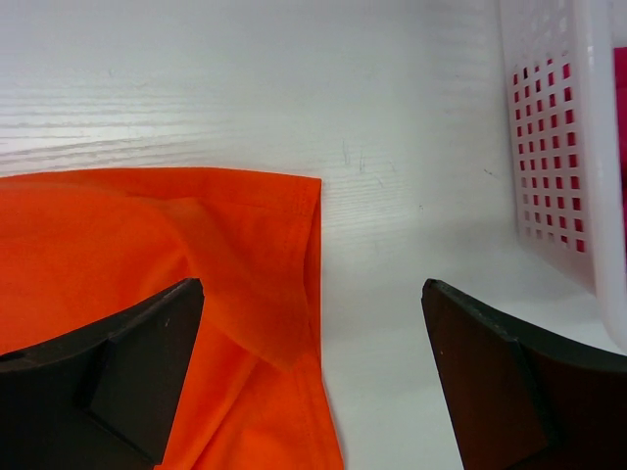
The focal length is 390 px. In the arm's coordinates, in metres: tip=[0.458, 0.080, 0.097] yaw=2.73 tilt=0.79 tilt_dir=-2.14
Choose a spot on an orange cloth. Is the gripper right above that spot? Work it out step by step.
Orange cloth: pixel (94, 240)
Going straight down, the gripper lands at: (289, 256)
Offset right in the image ≈ -0.112 m
Offset up in the image ≈ 0.011 m
Image right, in the arm's axes = (cos(yaw), sin(yaw)) = (cos(2.73), sin(2.73)) = (-0.916, 0.400)
Image up, in the arm's axes = (-sin(yaw), cos(yaw)) = (-0.400, -0.916)
Move = offset right × image right + offset up × image up = -0.112 × (-0.916, 0.400) + 0.011 × (-0.400, -0.916) = (0.098, -0.055) m
New position = tip + move = (0.458, 0.080) + (0.098, -0.055) = (0.556, 0.025) m
Length of the move = √(0.098² + (-0.055)²) = 0.112 m
Lined up (within 0.02 m)? 0.112 ≥ 0.02, so no
